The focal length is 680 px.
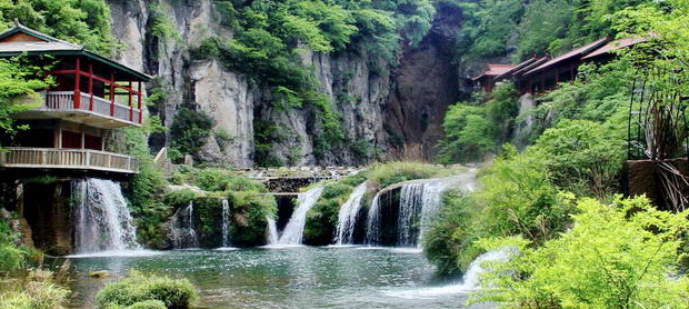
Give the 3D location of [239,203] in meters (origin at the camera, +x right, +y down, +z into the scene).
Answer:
(-4.61, 2.17, 29.97)

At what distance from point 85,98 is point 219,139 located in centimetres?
1740

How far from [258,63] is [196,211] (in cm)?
1920

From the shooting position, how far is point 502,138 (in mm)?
43839

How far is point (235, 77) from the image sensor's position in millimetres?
45196

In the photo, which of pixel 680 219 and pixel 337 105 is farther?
pixel 337 105

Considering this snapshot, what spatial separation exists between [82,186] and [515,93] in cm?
2882

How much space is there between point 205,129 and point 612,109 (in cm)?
2677

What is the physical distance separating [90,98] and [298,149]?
78.8 feet

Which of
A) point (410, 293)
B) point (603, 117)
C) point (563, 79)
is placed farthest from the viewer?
point (563, 79)

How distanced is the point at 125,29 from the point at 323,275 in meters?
24.1

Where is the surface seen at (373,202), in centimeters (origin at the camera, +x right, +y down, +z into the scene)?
(130, 213, 3003)

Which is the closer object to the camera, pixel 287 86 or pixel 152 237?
pixel 152 237

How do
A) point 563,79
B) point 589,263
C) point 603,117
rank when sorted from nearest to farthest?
point 589,263 → point 603,117 → point 563,79

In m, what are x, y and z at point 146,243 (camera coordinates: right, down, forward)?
(-8.13, 3.66, 27.98)

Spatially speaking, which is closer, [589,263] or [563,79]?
[589,263]

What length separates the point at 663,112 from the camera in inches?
590

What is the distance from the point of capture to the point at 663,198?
1396 centimetres

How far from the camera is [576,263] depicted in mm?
6983

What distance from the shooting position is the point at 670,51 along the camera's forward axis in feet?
47.6

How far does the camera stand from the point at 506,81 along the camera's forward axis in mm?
45485

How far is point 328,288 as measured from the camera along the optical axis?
1577cm

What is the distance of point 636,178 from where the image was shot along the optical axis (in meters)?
14.2
